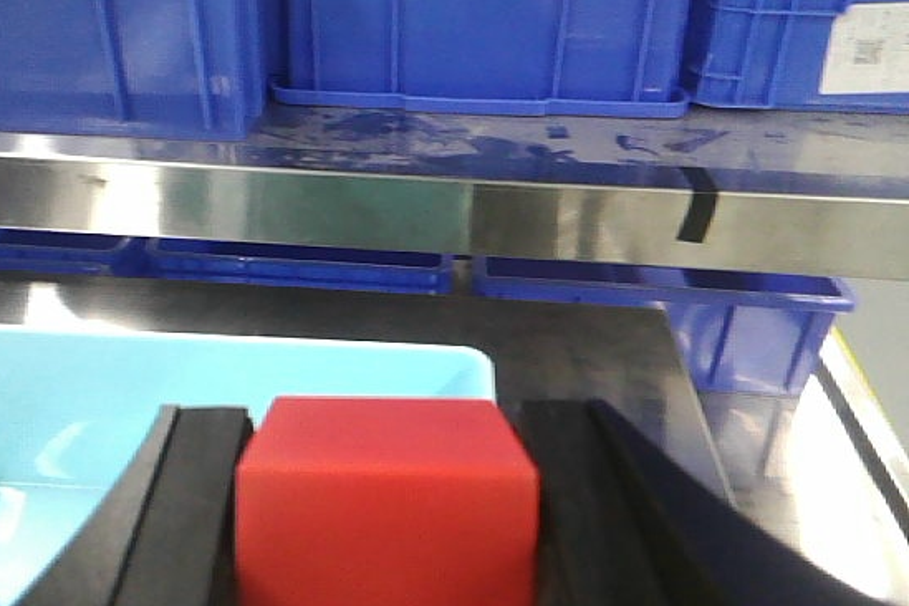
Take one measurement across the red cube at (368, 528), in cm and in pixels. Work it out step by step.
Actual span ≈ 3.4 cm
Edges: (235, 528), (538, 528)
Span in pixels = 538 − 235 = 303 px
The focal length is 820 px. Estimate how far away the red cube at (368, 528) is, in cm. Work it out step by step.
Depth = focal length × actual span ÷ span in pixels = 820 × 3.4 ÷ 303 = 9.2 cm
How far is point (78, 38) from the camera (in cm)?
58.5
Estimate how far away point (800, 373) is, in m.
1.146
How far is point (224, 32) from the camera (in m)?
0.599
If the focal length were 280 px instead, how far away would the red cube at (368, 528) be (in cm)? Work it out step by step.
Depth = focal length × actual span ÷ span in pixels = 280 × 3.4 ÷ 303 = 3.1 cm
